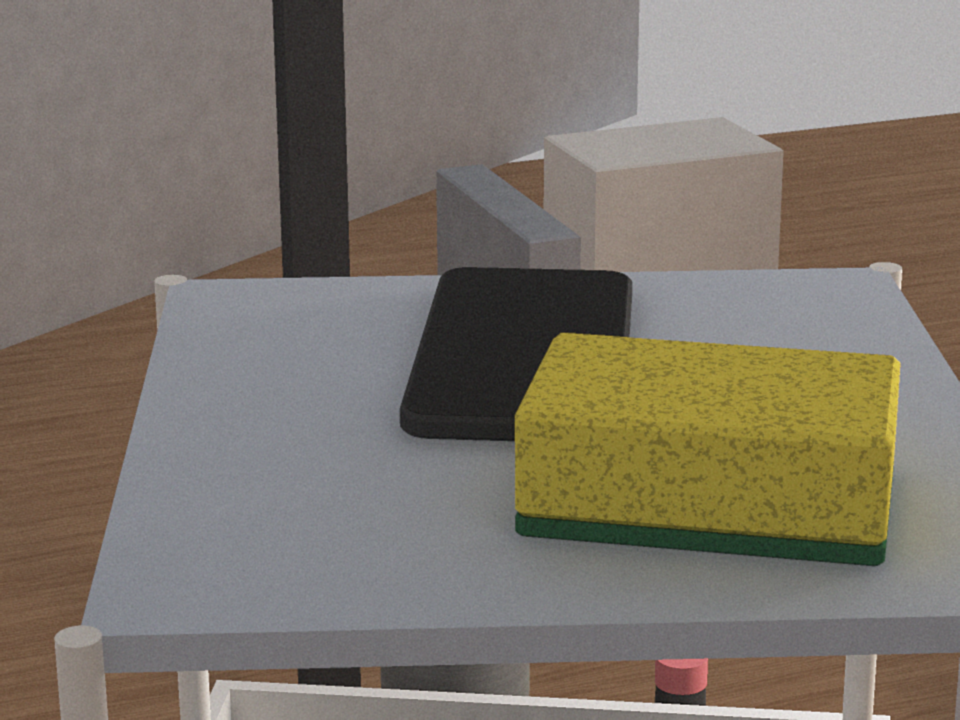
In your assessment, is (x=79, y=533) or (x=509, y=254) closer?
(x=509, y=254)

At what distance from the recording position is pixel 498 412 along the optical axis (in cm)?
71.7

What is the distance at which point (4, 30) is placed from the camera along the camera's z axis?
4.63 metres

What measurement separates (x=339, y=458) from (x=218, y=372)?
3.38 inches

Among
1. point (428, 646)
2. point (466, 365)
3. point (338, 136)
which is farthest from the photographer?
point (338, 136)

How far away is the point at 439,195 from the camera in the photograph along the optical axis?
3701 mm

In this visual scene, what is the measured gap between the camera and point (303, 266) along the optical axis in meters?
2.93

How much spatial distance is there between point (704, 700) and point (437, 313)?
1.862 feet

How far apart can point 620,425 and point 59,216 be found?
434.9cm

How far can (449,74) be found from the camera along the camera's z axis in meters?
5.83

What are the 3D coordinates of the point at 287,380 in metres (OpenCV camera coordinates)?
(-0.065, 0.007, 0.765)

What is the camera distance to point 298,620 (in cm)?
60.4

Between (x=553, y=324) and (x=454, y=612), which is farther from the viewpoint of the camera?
(x=553, y=324)

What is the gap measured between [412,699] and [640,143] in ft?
9.30

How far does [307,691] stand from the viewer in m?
1.29

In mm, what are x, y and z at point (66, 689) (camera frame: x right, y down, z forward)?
(-108, 86, 596)

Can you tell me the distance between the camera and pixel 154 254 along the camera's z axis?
5.12 metres

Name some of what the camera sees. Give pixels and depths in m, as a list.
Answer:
- phone (500,343): 0.774 m
